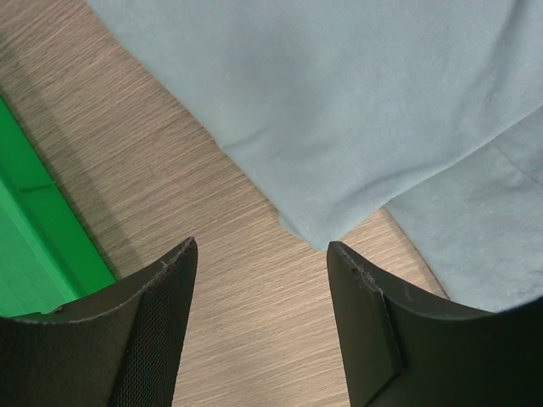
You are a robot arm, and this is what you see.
> Distance of point (308,309) from the lens?
[a] 0.075 metres
[b] 0.569 metres
[c] 0.289 metres
[d] 0.147 metres
c
> How far back from the lens is point (157,159)?
[a] 0.281 metres
[b] 0.148 metres
[c] 1.015 metres
[d] 0.534 metres
a
> What's the z-distance of point (271,103) from the camera?
[a] 0.259 metres
[b] 0.160 metres
[c] 0.676 metres
[d] 0.418 metres
a
